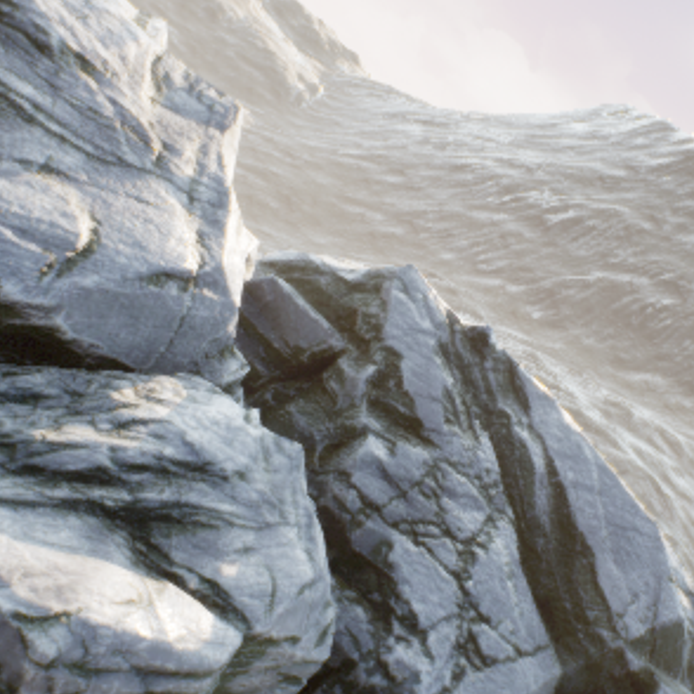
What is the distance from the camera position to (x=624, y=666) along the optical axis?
16.8 m

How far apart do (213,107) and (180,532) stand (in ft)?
36.4

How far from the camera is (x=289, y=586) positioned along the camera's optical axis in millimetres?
12026

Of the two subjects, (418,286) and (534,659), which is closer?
(534,659)

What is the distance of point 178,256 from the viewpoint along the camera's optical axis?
14.5 m

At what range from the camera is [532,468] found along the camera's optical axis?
1857cm

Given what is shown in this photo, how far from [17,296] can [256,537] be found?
5077 millimetres

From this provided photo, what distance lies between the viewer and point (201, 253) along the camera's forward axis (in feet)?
49.3

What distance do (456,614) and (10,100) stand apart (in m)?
12.5

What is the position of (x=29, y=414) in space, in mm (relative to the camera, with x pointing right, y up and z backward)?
(-4611, -974, -12175)

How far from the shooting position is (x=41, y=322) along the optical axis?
1220 cm

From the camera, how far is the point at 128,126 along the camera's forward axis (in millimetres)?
15923

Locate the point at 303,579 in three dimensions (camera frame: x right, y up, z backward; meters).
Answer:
(-0.60, -3.64, -12.29)

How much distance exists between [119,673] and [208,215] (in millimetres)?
9278

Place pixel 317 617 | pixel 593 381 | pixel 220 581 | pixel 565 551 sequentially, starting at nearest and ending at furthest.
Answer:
pixel 220 581 < pixel 317 617 < pixel 565 551 < pixel 593 381

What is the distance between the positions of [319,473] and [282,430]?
2.10 metres

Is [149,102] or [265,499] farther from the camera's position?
[149,102]

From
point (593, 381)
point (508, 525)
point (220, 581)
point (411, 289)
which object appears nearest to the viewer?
point (220, 581)

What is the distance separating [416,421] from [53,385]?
26.1 feet

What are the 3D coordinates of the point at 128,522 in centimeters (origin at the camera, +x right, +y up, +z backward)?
(-304, -251, -1163)

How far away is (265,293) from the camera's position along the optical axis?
767 inches

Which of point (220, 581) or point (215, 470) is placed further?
point (215, 470)

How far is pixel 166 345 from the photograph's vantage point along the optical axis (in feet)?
47.0
